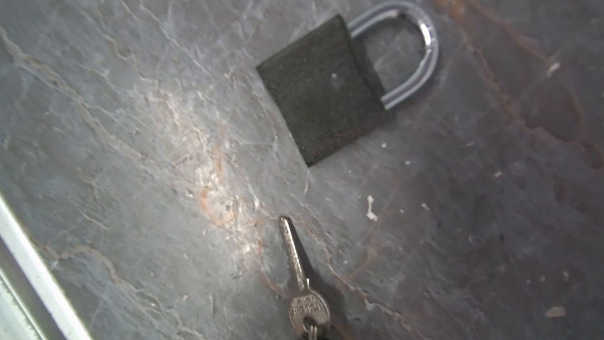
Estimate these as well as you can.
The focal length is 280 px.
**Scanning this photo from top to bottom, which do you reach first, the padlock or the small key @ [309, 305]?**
the padlock

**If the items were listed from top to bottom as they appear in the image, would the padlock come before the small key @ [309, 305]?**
yes

